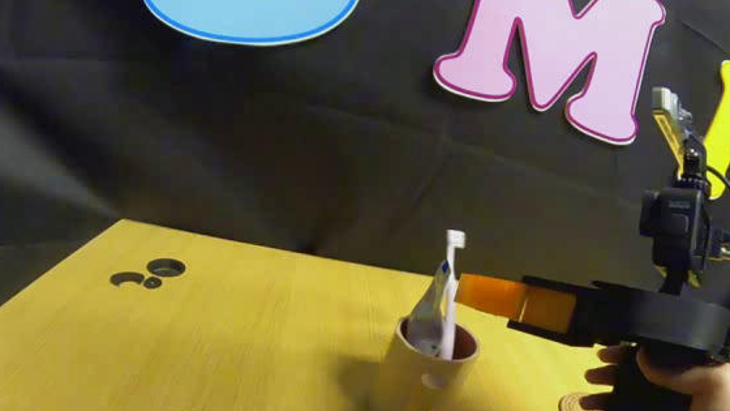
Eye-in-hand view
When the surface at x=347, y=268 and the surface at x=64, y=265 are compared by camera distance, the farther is the surface at x=347, y=268.
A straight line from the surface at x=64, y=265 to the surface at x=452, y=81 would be 579 mm long.
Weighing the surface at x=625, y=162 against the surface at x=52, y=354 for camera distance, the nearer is the surface at x=52, y=354.
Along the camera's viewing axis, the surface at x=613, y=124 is 562 mm out.
